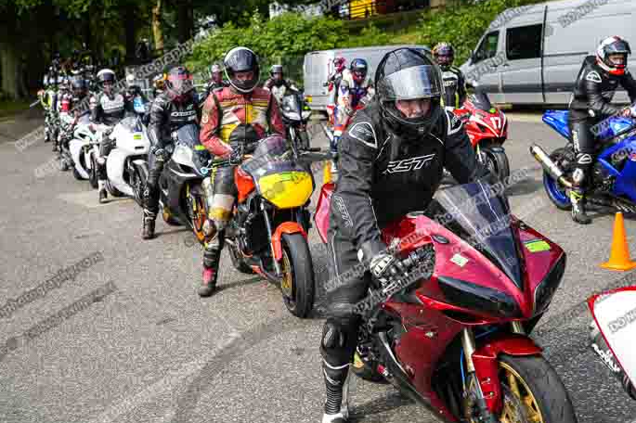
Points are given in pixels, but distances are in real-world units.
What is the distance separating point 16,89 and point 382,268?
40.3 m

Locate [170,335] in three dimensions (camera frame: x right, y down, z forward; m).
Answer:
(-1.13, 0.95, 5.86)

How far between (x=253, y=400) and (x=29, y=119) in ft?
98.2

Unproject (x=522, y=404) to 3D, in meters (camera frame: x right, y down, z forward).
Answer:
(0.82, 0.78, 3.06)

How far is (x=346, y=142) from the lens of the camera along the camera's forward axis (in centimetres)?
365

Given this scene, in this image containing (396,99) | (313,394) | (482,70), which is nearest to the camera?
(396,99)

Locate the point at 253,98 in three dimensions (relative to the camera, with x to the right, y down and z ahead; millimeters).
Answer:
(-583, -1026, 7000)

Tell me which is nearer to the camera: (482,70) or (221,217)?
(221,217)

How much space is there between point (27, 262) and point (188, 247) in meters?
1.80

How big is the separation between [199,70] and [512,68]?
13.1 metres

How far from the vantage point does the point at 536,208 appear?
9051 millimetres

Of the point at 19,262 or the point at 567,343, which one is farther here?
the point at 19,262

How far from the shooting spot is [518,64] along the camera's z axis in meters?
18.1

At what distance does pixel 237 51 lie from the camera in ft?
21.9

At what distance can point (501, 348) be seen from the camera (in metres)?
3.08

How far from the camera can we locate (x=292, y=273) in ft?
19.1

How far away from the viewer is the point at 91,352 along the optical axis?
5633 mm

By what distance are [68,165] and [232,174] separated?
10.9 meters

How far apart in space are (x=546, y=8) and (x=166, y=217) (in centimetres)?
1179

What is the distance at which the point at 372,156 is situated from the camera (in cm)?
361

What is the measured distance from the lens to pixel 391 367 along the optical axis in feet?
12.4

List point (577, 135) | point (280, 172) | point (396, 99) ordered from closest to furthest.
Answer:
point (396, 99) < point (280, 172) < point (577, 135)

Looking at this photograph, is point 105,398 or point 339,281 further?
point 105,398
